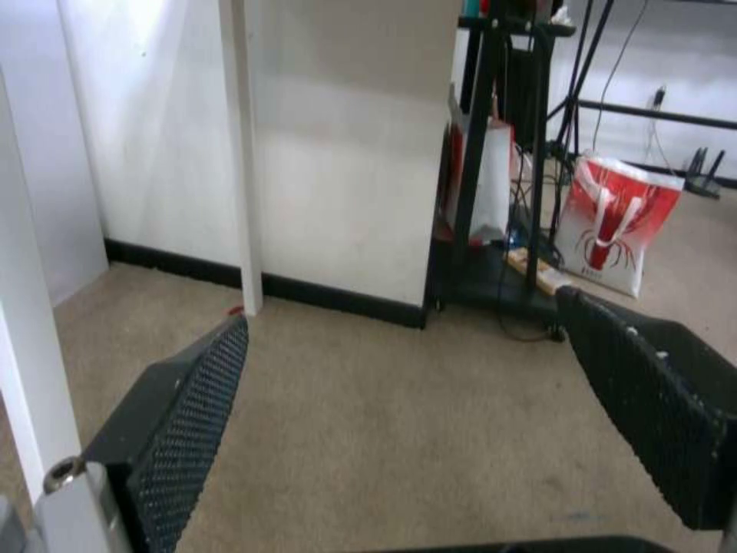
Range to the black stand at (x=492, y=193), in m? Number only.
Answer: 1.030
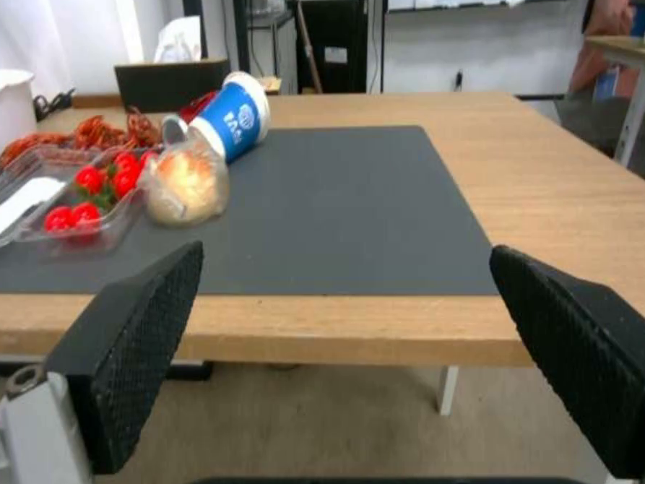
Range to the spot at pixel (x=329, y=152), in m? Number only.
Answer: 0.504
